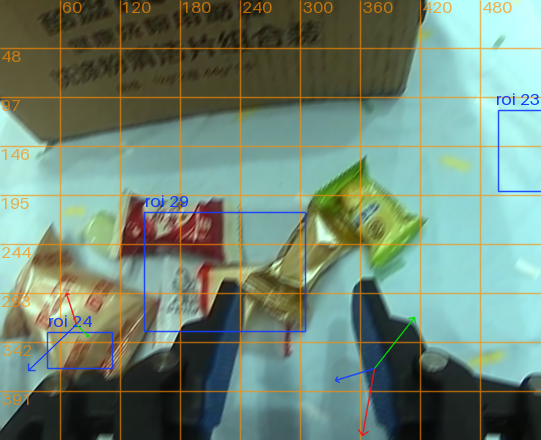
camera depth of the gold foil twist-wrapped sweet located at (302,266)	15.4 cm
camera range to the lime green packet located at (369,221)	15.9 cm
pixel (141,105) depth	18.8 cm
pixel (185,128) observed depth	20.2 cm
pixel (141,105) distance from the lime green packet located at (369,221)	13.3 cm
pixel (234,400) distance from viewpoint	15.0 cm
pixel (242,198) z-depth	18.3 cm
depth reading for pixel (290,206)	17.7 cm
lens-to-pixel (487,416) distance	6.4 cm
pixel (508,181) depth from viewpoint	16.3 cm
